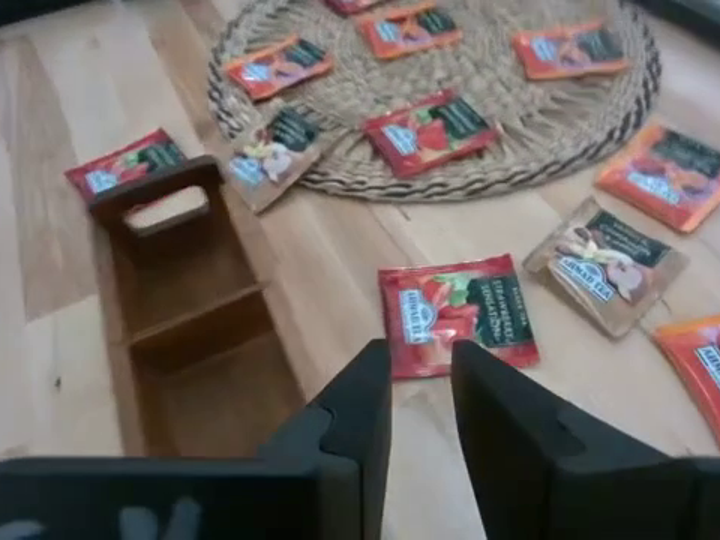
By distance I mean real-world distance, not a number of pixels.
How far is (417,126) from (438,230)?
0.084m

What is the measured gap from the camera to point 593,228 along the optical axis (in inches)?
11.04

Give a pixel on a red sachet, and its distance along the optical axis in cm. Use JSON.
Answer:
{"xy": [126, 162], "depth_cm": 35.2}

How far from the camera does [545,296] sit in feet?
0.859

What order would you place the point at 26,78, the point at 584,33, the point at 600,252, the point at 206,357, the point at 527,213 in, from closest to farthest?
1. the point at 206,357
2. the point at 600,252
3. the point at 527,213
4. the point at 584,33
5. the point at 26,78

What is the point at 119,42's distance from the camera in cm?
46.7

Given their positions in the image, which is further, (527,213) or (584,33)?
(584,33)

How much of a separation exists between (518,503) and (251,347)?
0.198 meters

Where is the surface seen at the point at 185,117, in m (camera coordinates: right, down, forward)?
(-0.137, -0.119, 0.387)

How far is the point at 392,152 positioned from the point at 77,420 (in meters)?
0.236

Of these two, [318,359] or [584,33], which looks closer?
[318,359]

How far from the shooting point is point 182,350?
0.757 feet

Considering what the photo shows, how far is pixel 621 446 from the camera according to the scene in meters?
0.060

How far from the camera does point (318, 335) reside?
261mm

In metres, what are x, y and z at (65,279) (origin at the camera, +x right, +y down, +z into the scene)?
(-0.178, 0.006, 0.300)

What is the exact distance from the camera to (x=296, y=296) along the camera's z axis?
27.8cm

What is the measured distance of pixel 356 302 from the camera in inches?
10.69

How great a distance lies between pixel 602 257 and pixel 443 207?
0.097 m
